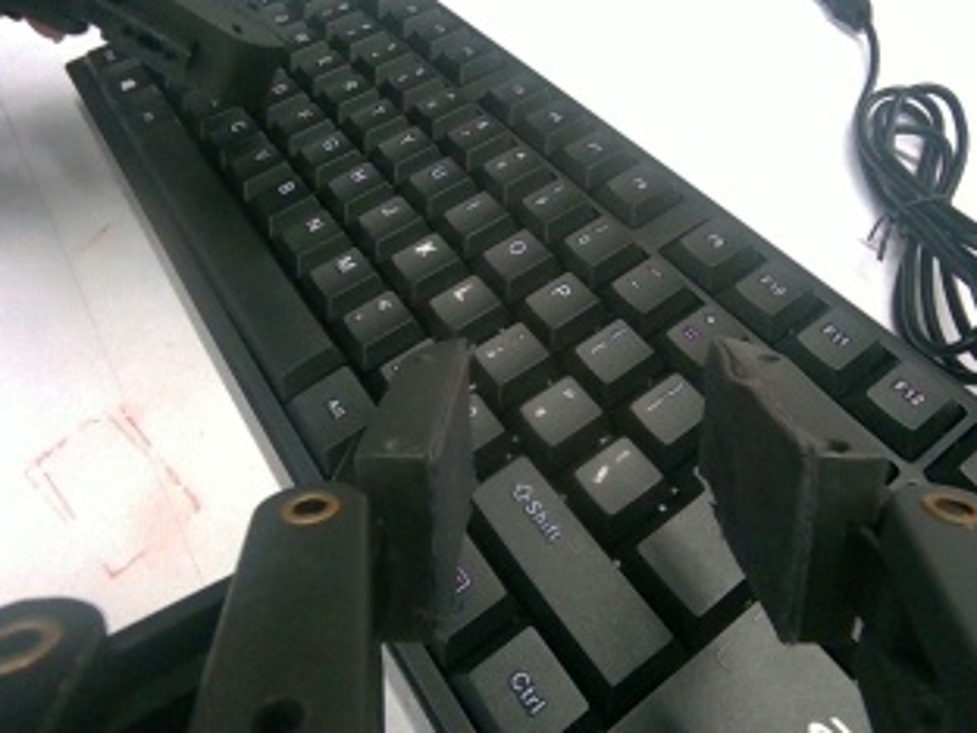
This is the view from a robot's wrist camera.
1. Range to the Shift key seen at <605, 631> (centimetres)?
Looks like 12 centimetres.
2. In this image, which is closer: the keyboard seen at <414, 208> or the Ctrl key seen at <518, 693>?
The Ctrl key.
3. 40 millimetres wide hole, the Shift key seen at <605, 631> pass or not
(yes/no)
Yes
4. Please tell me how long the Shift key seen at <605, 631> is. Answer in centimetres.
5 centimetres, roughly.
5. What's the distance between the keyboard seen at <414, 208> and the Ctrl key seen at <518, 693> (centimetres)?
Close to 13 centimetres.
